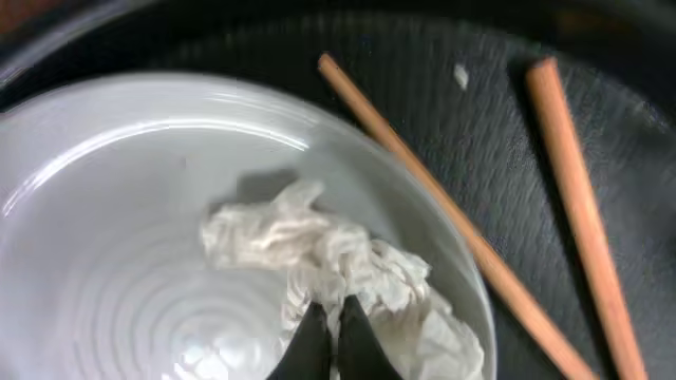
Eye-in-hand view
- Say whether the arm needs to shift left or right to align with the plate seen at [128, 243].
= left
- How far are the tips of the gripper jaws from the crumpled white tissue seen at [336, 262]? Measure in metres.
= 0.015
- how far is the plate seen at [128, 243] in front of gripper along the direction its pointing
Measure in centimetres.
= 2.4
